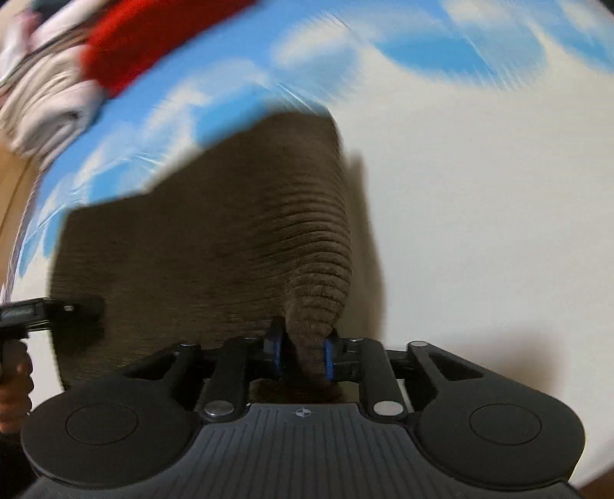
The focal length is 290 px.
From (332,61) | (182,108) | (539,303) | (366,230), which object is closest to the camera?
(539,303)

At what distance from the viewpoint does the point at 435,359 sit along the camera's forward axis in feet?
0.277

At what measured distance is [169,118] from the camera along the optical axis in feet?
1.470

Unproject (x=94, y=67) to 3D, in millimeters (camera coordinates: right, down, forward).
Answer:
(-643, -582, 545)

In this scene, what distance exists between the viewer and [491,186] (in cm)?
20.3

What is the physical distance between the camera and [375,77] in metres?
0.293

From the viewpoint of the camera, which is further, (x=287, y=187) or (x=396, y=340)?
(x=396, y=340)

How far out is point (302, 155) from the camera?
16.7cm

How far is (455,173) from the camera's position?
0.219 meters

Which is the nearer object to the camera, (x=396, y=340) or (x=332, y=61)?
(x=396, y=340)

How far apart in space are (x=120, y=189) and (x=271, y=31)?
427 mm

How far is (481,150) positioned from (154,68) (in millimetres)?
911

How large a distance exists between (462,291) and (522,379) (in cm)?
8.5

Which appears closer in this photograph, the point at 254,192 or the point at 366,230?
the point at 254,192

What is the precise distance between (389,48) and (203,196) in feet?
1.079

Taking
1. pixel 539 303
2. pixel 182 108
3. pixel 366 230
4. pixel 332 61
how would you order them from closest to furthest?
pixel 539 303 < pixel 366 230 < pixel 332 61 < pixel 182 108

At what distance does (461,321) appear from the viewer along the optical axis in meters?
0.181

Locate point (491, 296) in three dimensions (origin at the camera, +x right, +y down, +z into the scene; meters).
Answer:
(0.137, 0.028, 0.178)

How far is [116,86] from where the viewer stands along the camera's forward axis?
2.176ft

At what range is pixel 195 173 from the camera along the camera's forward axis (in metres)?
0.200

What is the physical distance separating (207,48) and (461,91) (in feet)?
1.991

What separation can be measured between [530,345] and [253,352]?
0.194m

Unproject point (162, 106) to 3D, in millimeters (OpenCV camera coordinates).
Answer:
(-299, -316, 485)
